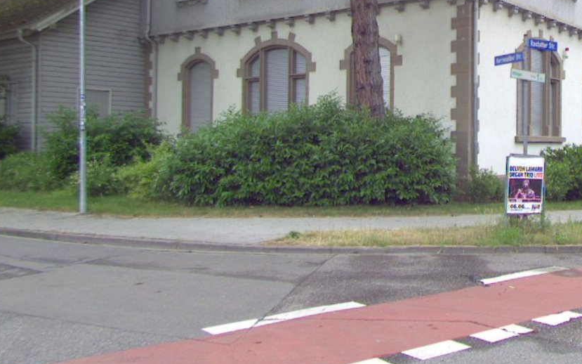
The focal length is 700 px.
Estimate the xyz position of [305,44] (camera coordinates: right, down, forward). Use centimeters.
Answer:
(42, -367, 1943)

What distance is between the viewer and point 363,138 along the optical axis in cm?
1363

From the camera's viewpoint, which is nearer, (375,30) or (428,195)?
(428,195)

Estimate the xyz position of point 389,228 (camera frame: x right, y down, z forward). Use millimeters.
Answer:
(1555, 705, 10843)

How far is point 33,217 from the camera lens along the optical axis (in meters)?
14.3

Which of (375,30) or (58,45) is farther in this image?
(58,45)

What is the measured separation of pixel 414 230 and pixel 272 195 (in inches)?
151

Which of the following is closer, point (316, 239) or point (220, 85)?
point (316, 239)

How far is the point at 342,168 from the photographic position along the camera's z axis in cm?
1367

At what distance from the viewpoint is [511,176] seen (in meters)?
10.3

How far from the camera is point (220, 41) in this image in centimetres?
2209

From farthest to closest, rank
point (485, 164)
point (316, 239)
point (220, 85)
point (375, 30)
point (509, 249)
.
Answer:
point (220, 85)
point (375, 30)
point (485, 164)
point (316, 239)
point (509, 249)

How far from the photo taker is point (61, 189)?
18.2 metres

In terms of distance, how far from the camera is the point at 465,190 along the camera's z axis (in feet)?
51.3

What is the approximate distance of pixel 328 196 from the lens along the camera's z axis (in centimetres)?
1382

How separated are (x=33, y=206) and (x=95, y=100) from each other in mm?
8546

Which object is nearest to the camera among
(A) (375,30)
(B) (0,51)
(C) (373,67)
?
(C) (373,67)

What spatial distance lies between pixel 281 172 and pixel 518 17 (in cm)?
795

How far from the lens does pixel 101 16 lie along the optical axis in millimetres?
23980

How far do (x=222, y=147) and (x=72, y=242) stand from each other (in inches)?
137

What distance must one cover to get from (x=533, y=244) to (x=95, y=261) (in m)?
6.00

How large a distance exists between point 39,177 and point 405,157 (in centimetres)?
921

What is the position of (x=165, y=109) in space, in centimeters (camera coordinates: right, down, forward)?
(-407, -233, 2430)
